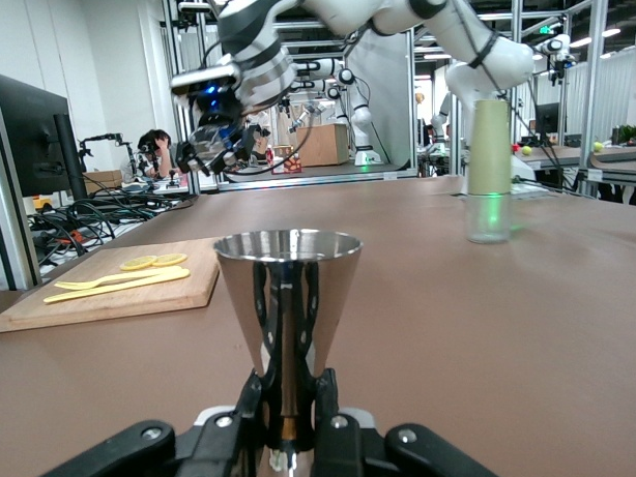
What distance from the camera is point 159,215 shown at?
130.1 cm

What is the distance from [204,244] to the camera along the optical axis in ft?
2.442

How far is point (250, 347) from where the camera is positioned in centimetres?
12.6

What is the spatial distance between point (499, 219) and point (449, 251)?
110 millimetres

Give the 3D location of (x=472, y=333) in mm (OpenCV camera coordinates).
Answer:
(146, 90, 377)

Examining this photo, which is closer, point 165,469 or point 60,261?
point 165,469

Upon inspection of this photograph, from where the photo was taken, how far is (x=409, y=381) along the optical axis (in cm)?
30.9

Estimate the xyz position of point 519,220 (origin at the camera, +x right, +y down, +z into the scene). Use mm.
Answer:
(419, -37, 832)

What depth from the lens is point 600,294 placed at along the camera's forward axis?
440 millimetres

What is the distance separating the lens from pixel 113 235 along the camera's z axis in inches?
39.24

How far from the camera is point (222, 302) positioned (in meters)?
0.501

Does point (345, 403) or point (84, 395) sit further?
point (84, 395)

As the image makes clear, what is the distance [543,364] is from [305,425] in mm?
264

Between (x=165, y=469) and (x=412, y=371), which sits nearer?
(x=165, y=469)

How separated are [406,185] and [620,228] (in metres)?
0.930

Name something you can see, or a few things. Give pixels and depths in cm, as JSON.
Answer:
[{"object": "polished steel jigger", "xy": [287, 298], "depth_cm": 11.0}]

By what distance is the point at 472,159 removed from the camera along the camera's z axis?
0.674 metres

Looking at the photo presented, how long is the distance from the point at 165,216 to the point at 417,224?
2.631ft
